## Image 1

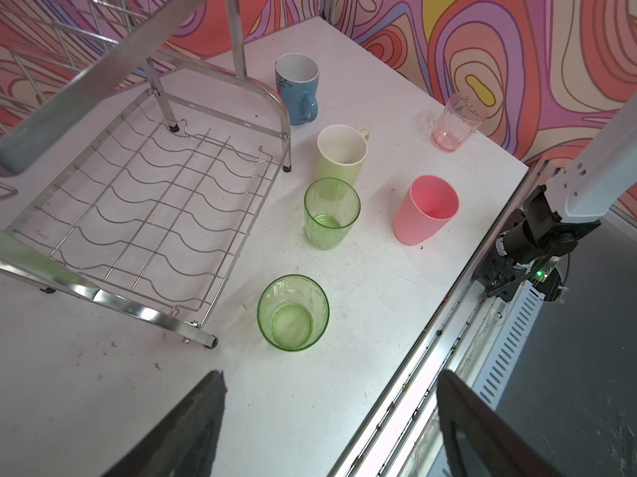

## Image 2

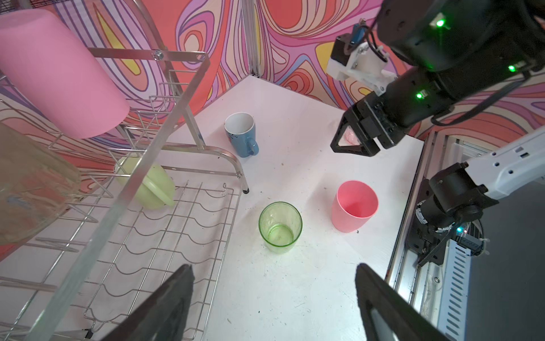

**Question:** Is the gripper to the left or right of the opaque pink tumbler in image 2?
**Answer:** right

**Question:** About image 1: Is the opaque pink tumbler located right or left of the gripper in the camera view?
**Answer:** right

